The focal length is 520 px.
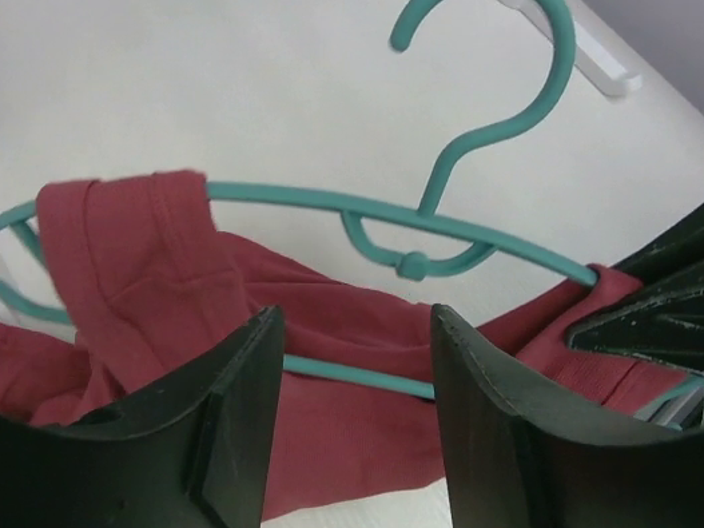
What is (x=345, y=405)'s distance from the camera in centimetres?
32.7

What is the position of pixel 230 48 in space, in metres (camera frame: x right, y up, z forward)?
(-0.116, 0.205, 0.490)

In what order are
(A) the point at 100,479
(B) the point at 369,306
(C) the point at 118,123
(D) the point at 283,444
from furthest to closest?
(C) the point at 118,123
(B) the point at 369,306
(D) the point at 283,444
(A) the point at 100,479

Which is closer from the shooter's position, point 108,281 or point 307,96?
point 108,281

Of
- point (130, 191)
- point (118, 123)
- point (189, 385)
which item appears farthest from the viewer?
point (118, 123)

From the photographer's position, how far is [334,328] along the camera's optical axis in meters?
0.370

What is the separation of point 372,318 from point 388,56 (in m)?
0.294

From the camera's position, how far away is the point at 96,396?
11.59 inches

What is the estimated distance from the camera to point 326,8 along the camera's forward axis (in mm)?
538

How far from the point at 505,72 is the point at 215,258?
1.518ft

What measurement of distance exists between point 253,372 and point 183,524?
4.1 cm

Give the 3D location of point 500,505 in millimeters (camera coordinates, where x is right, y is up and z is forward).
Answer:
(21, -35, 75)

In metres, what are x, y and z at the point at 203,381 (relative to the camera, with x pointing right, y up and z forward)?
(-0.026, -0.020, 0.091)

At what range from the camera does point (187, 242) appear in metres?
0.189

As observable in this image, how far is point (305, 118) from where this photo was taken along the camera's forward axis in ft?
1.554

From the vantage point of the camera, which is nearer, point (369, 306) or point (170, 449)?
point (170, 449)

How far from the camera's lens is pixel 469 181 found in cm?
48.1

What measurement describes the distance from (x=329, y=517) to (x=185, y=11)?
0.464m

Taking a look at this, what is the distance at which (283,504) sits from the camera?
32.4 centimetres

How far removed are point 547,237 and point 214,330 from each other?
1.158 ft

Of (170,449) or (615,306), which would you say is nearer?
(170,449)

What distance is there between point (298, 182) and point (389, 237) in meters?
0.090

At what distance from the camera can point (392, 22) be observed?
54.9cm
